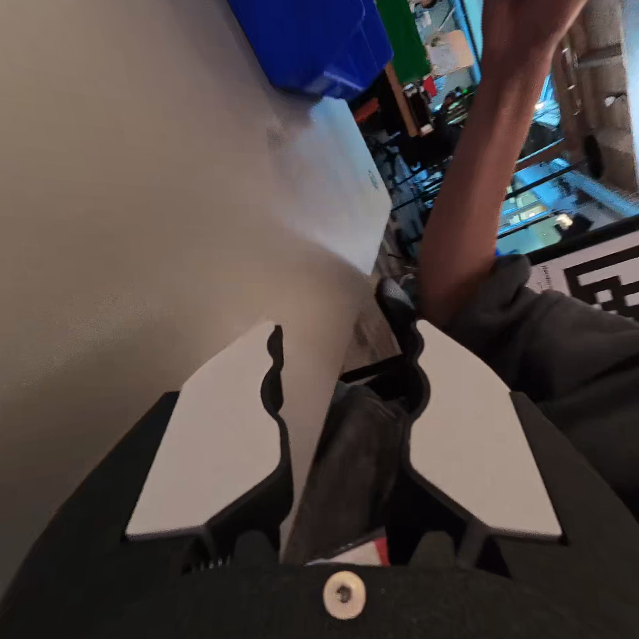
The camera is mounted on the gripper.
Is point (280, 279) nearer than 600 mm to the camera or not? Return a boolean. true
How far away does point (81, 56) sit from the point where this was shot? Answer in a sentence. As far as I can tell, point (81, 56) is 177 mm from the camera.
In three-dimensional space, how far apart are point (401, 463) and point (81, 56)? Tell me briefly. Straight-line distance, point (401, 463) to point (81, 56): 216 mm.
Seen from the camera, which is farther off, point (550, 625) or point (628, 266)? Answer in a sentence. Depth comparison of point (550, 625) and point (628, 266): the farther is point (628, 266).
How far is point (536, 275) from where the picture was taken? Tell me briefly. Along the camera's viewing axis, point (536, 275) is 612 mm out.
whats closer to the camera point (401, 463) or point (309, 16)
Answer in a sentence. Comparing point (401, 463) with point (309, 16), the nearer to the camera is point (401, 463).
